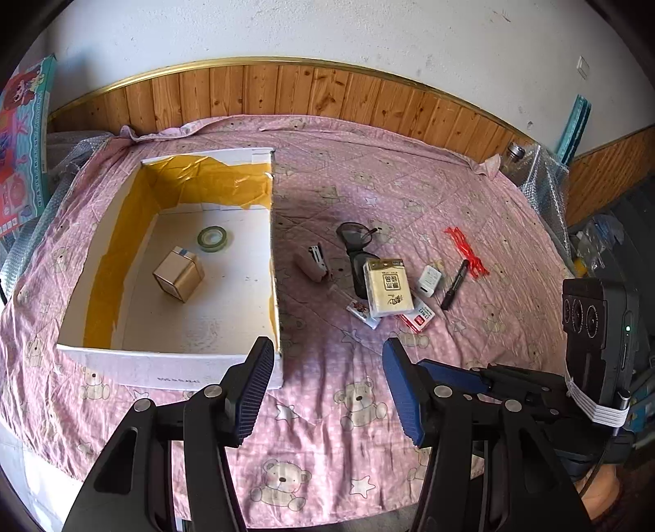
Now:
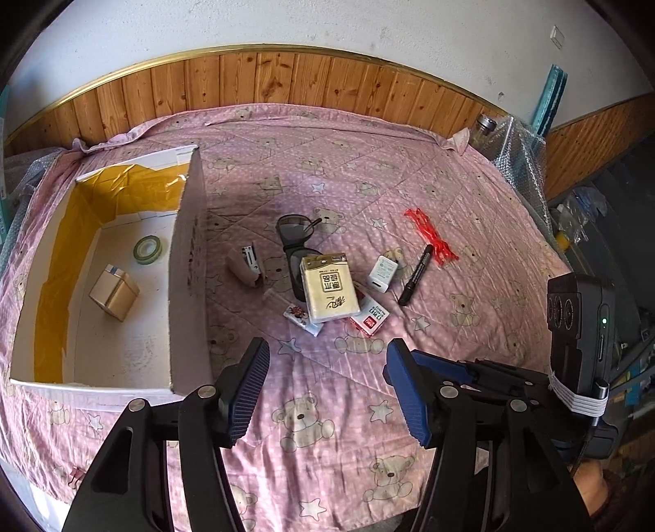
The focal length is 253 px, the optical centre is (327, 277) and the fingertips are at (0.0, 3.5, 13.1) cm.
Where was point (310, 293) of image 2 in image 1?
[374, 290]
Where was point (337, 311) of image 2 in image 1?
[396, 307]
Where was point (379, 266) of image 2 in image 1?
[427, 274]
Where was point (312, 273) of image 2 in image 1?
[376, 273]
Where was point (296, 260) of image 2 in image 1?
[357, 262]
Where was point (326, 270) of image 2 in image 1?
[387, 272]
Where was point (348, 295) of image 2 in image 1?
[406, 295]
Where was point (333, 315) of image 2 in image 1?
[392, 311]
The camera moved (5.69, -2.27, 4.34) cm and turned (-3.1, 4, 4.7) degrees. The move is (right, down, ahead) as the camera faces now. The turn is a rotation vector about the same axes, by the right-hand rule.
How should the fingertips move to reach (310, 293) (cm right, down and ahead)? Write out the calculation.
Same point in image 1: (374, 290)
Lens distortion: small
Corrected for the turn = (374, 290) rotated by (3.1, -4, -4.7) degrees = (356, 273)
Parallax in x = 356 − 310 = 46 px
Pixels from centre = 356 − 327 = 29 px
Depth = (focal length × move right − pixels from centre × move ahead) / parallax = (253 × 5.69 − 29 × 4.34) / 46 = (1439.57 − 125.86) / 46 = 1313.71 / 46 = 28.6 cm
Right of the camera = (x − centre x) × depth / focal length = (310 − 327) × 28.6 / 253 = -1.9 cm
Down from the camera = (y − centre y) × depth / focal length = (293 − 277) × 28.6 / 253 = 1.8 cm
From the fingertips = (right, down, depth) − fingertips = (-1.9, 1.8, 28.6) − (0.0, 3.5, 13.1) = (-1.9, -1.7, 15.5) cm
Between the fingers? no
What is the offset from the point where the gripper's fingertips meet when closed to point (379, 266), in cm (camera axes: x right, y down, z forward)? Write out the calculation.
Same point in image 1: (427, 274)
Lens distortion: too large to triangulate
Depth ≈ 34.2 cm
Right of the camera ≈ 7.2 cm
Down from the camera ≈ -1.5 cm
From the fingertips = (right, down, depth) − fingertips = (7.2, -1.5, 34.2) − (0.0, 3.5, 13.1) = (7.2, -5.0, 21.1) cm
Between the fingers? no
